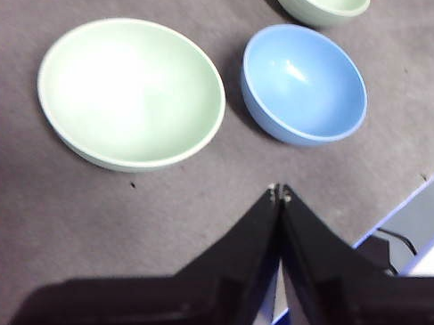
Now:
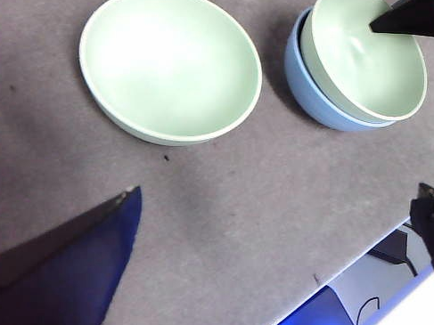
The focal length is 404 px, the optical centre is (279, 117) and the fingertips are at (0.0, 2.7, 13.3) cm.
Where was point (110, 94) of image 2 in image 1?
[72, 125]
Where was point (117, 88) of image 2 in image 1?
[79, 119]
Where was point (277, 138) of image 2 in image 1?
[245, 156]
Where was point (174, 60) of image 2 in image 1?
[137, 87]
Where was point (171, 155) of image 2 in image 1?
[138, 182]
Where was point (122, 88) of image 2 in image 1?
[85, 119]
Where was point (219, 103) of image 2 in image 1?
[184, 126]
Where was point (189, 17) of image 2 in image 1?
[150, 45]
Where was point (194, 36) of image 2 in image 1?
[157, 63]
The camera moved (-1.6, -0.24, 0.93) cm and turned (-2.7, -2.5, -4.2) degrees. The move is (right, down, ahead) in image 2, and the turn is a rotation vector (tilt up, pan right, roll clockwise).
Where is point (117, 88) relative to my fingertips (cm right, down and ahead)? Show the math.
In image 1: (79, 119)
Lens distortion: small, but there's too little parallax to triangulate reliably
Depth: about 32.9 cm
Right of the camera = (x - centre x) * depth / focal length = (117 - 279) * 32.9 / 404 = -13.2 cm
Down from the camera = (y - centre y) * depth / focal length = (88 - 117) * 32.9 / 404 = -2.4 cm
From the fingertips = (right, down, depth) - fingertips = (-13.2, -2.4, 32.9) - (0.0, 2.7, 13.3) = (-13.2, -5.1, 19.6) cm
If I closed now, would that point be between the fingertips? no
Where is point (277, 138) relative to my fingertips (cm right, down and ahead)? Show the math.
In image 1: (245, 156)
Lens distortion: small
Without the rotation = (245, 156) rotated by (2.7, 2.5, 4.2) degrees = (261, 135)
Parallax in x = 261 - 277 = -16 px
Pixels from centre = 261 - 279 = -18 px
Depth = (focal length * move right - pixels from centre * move ahead) / parallax = (404 * (-1.6) - (-18) * 0.93) / (-16) = (-646.4 - (-16.74)) / (-16) = -629.66 / (-16) = 39.4 cm
Right of the camera = (x - centre x) * depth / focal length = (277 - 279) * 39.4 / 404 = -0.2 cm
Down from the camera = (y - centre y) * depth / focal length = (138 - 117) * 39.4 / 404 = 2.0 cm
From the fingertips = (right, down, depth) - fingertips = (-0.2, 2.0, 39.4) - (0.0, 2.7, 13.3) = (-0.2, -0.7, 26.1) cm
If I closed now, would that point be between the fingertips? no
